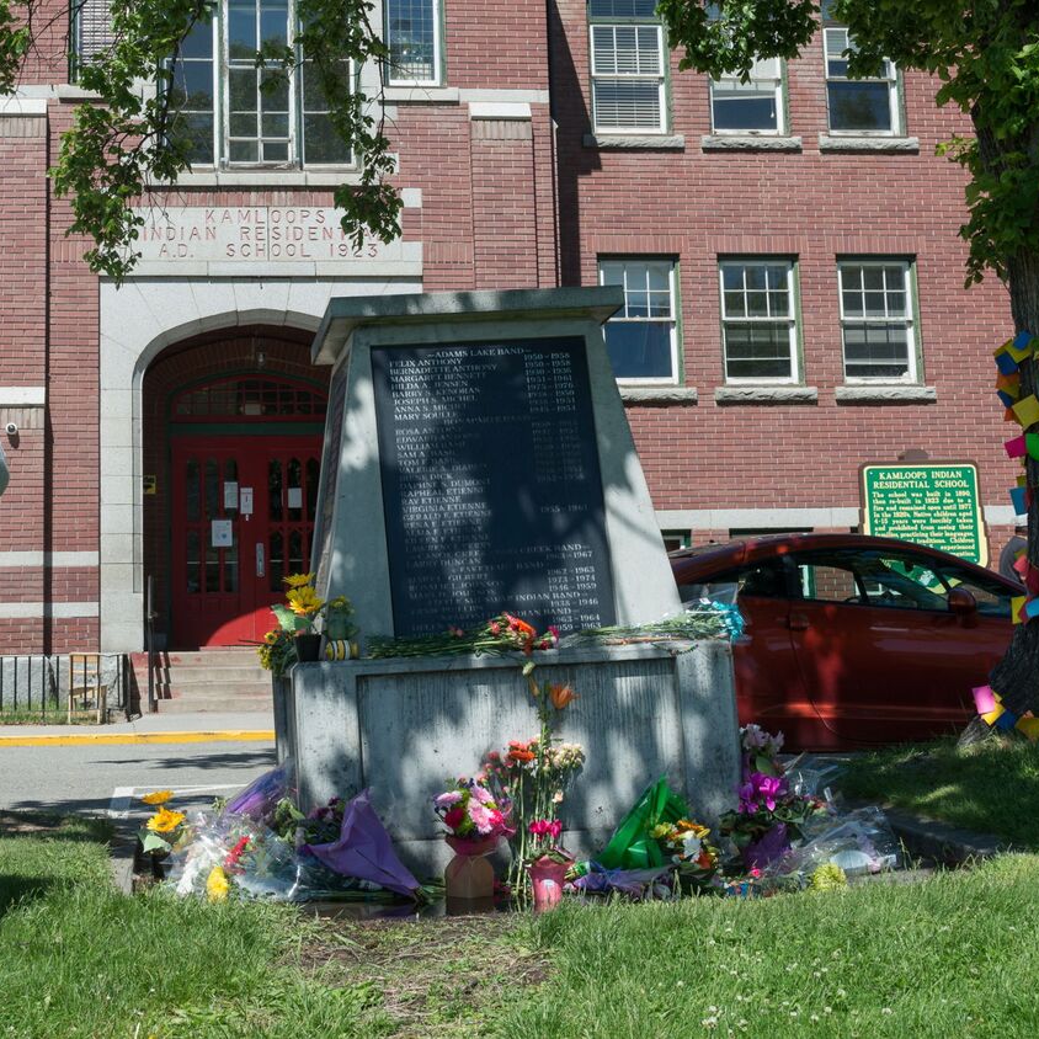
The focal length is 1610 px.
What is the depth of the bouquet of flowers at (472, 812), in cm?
570.7
